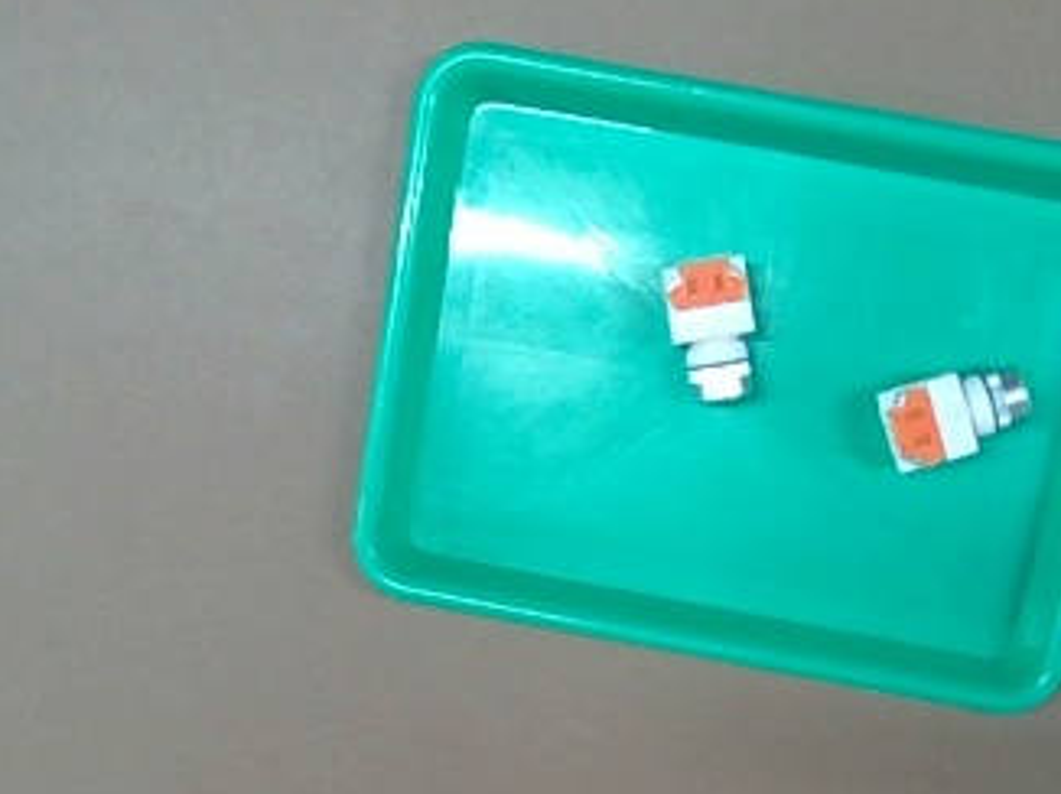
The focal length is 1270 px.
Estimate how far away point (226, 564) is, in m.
0.62
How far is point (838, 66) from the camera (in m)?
0.57
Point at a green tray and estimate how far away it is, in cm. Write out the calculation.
Pixel: (522, 466)
Opposite edges: (709, 656), (806, 102)
Span in the image = sqrt((806 - 709)^2 + (656 - 102)^2) = 562 px
Physical span: about 25.1 cm
Depth = focal length * physical span / span in the image = 1270 * 25.1 / 562 = 56.7 cm
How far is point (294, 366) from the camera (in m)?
0.60
